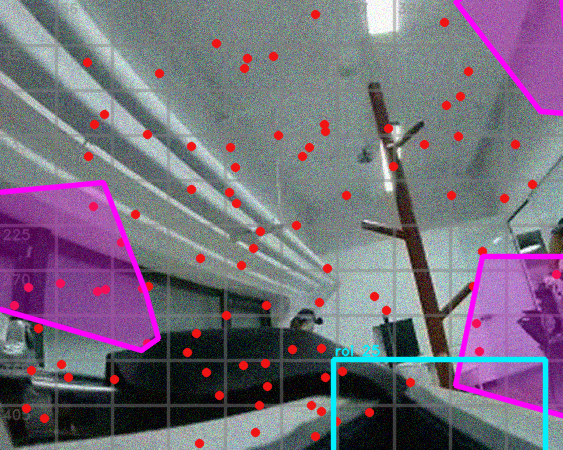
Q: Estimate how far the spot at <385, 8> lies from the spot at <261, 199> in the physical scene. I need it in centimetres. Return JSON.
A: {"value_cm": 231}
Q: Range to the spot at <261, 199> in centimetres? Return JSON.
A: {"value_cm": 343}
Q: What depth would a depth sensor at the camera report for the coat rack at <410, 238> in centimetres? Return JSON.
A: {"value_cm": 55}
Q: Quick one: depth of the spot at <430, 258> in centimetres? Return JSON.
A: {"value_cm": 411}
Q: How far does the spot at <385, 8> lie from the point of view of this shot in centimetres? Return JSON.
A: {"value_cm": 149}
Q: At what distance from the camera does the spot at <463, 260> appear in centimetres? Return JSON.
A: {"value_cm": 388}
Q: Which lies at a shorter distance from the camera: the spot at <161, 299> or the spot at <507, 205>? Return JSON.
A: {"value": "spot at <161, 299>"}
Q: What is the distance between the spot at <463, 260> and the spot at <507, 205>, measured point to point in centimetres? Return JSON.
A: {"value_cm": 111}
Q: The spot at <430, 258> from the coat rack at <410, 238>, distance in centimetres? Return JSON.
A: {"value_cm": 412}
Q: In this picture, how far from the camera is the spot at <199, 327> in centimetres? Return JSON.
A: {"value_cm": 262}
